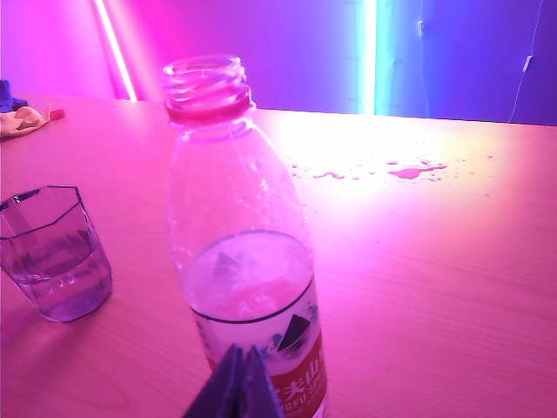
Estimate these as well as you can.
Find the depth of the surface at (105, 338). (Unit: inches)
approximately 13.2 in
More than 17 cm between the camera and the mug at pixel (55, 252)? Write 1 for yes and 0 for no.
1
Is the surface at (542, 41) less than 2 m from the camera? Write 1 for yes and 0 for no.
1
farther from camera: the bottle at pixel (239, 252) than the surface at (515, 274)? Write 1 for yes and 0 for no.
0
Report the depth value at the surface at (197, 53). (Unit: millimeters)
approximately 2173 mm
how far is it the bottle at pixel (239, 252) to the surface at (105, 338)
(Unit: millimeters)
approximately 233 mm
